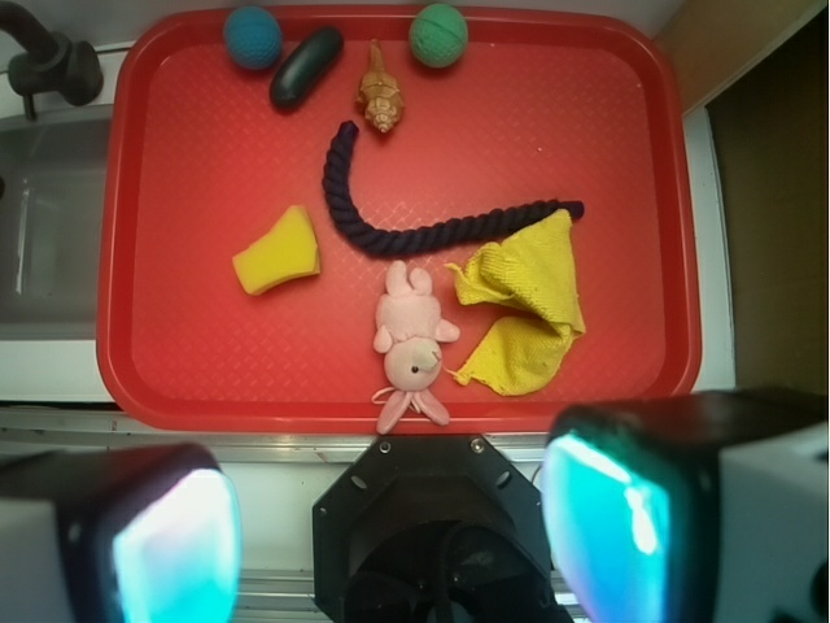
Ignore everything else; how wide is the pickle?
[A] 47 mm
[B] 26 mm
[B]
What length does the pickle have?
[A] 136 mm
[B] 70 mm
[B]
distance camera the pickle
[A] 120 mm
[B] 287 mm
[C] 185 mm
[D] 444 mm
[B]
